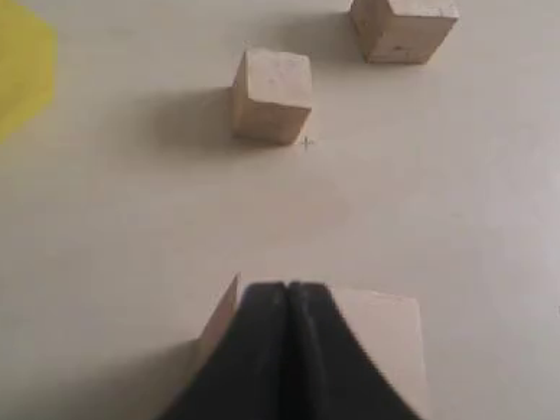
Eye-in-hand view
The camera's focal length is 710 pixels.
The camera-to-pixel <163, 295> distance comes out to 36.2 cm.
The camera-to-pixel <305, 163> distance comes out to 42.6 cm.
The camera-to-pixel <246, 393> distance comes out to 8.4 cm.
